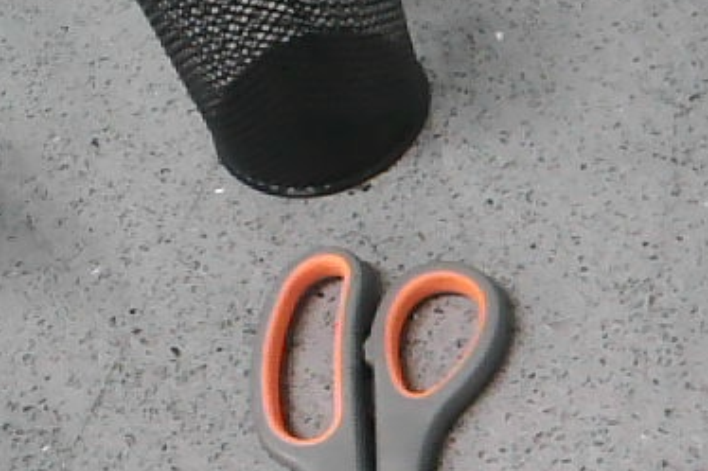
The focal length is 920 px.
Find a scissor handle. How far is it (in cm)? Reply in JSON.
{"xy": [332, 458], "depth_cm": 25.7}
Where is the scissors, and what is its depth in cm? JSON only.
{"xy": [370, 464], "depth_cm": 25.8}
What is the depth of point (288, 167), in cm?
31.7
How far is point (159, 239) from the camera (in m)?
0.33
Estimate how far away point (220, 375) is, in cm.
29.1
